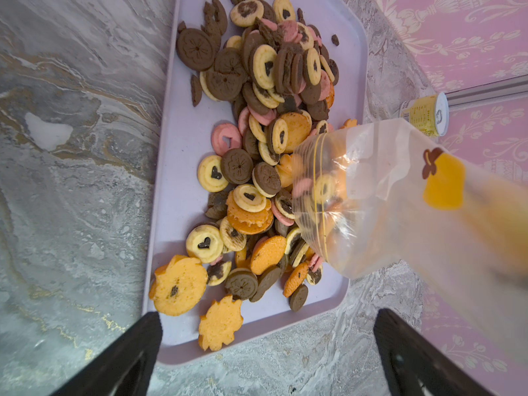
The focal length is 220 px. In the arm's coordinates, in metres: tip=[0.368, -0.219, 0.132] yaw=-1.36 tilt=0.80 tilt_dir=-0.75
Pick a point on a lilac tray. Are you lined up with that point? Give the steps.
Lilac tray: pixel (180, 198)
Spot straight below the gripper: (185, 259)
Error right in the picture ≈ 0.002 m
Error up in the picture ≈ 0.044 m
Picture right, in the arm's axes = (cos(yaw), sin(yaw)) = (cos(-1.36), sin(-1.36)) = (0.209, -0.978)
Picture up, in the arm's axes = (-sin(yaw), cos(yaw)) = (0.978, 0.209)
Move = error right × picture right + error up × picture up = 0.002 × (0.209, -0.978) + 0.044 × (0.978, 0.209) = (0.043, 0.007) m
Goal = tip + move = (0.368, -0.219) + (0.043, 0.007) = (0.411, -0.212) m
Distance to move = √(0.043² + 0.007²) = 0.044 m
Lined up (within 0.02 m)? 0.044 ≥ 0.02, so no
